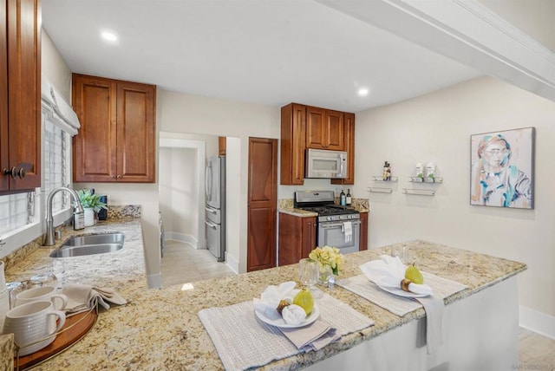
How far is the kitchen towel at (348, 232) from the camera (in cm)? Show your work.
Edge pixels: (347, 221), (349, 242)
Real size ≈ 29.6 cm
Apparent size = √((349 − 347)² + (242 − 221)²) = 21 px
Focal length ≈ 270 px
Depth = focal length × real size / apparent size = 270 × 29.6 / 21 = 380.6 cm
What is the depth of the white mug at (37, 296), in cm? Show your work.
Edge pixels: (15, 296), (67, 299)
Real size ≈ 17.6 cm
Apparent size = √((67 − 15)² + (299 − 296)²) = 52 px
Depth = focal length × real size / apparent size = 270 × 17.6 / 52 = 91.4 cm
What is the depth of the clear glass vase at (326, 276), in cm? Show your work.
Edge pixels: (326, 265), (326, 286)
Real size ≈ 10.0 cm
Apparent size = 286 − 265 = 21 px
Depth = focal length × real size / apparent size = 270 × 10.0 / 21 = 128.6 cm
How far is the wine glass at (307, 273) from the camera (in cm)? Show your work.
Edge pixels: (308, 258), (308, 289)
Real size ≈ 14.5 cm
Apparent size = 289 − 258 = 31 px
Depth = focal length × real size / apparent size = 270 × 14.5 / 31 = 126.3 cm
